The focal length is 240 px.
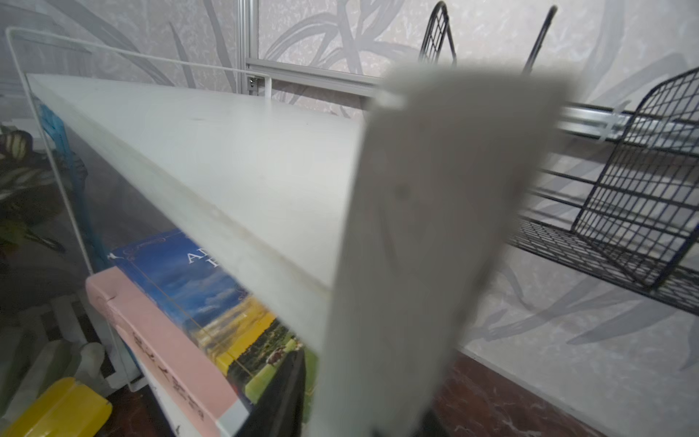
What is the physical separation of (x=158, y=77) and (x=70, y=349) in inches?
16.53

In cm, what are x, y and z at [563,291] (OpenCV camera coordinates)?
(34.6, 10.4, 38.3)

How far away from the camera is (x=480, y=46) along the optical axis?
353mm

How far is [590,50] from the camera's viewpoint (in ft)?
0.987

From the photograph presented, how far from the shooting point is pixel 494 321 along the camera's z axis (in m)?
0.448

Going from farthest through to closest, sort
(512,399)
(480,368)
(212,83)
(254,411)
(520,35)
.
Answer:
(212,83) → (480,368) → (512,399) → (520,35) → (254,411)

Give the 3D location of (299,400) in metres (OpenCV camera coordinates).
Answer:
(-0.012, 0.046, 0.066)

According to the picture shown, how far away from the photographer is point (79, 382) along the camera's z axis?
0.285 metres

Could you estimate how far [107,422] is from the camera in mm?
292

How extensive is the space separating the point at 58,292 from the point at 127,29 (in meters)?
0.420

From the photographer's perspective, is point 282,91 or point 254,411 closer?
point 254,411

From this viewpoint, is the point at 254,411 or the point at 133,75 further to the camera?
the point at 133,75

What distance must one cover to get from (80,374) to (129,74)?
1.380 feet

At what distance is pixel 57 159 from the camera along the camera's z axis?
0.280m

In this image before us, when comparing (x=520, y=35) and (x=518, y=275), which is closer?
(x=520, y=35)

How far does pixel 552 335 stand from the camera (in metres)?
0.406

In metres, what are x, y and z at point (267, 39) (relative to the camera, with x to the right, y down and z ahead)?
(-0.161, -0.362, 0.528)

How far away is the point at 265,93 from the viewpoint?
0.558m

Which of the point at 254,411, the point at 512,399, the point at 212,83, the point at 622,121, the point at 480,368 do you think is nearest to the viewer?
the point at 254,411

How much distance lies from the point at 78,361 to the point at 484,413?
56.7cm

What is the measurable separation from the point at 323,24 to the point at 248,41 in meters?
0.182

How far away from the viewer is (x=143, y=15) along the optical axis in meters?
0.400

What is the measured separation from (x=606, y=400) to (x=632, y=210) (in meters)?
0.292
